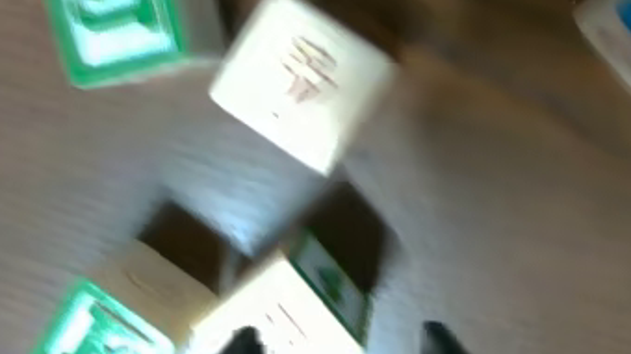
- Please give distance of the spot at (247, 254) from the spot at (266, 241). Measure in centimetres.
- 0.7 centimetres
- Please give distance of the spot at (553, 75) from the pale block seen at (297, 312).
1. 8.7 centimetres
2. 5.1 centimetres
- 1.
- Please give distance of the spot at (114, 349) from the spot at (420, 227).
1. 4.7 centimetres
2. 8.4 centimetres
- 2.
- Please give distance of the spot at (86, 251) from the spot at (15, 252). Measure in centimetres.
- 2.3 centimetres
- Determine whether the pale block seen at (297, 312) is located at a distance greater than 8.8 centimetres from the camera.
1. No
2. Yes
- 2.
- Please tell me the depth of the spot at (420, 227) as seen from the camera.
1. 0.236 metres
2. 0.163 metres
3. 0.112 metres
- 2.
